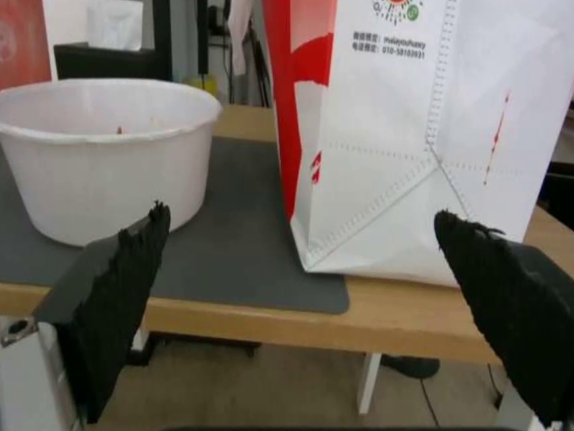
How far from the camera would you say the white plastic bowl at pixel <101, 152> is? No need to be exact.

About 0.26 m.

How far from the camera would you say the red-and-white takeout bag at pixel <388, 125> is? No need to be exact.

About 0.27 m.

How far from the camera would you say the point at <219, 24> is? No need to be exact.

About 2.14 m.

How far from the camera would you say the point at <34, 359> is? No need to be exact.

About 0.06 m.

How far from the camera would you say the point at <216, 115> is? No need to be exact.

About 0.35 m.

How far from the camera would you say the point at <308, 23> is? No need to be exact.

About 0.27 m.

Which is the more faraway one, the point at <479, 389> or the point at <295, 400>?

The point at <479, 389>.

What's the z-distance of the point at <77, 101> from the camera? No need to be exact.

About 0.41 m.

